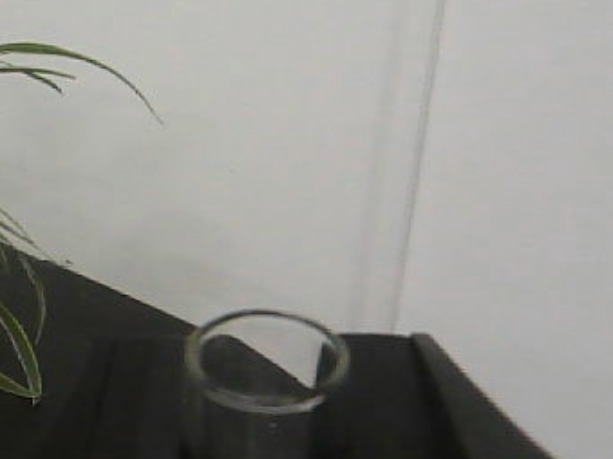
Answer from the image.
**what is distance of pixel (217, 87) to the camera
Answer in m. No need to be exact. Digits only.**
0.85

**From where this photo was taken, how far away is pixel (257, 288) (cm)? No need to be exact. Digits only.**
88

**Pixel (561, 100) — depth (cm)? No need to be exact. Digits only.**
67

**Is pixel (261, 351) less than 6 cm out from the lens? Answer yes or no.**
No

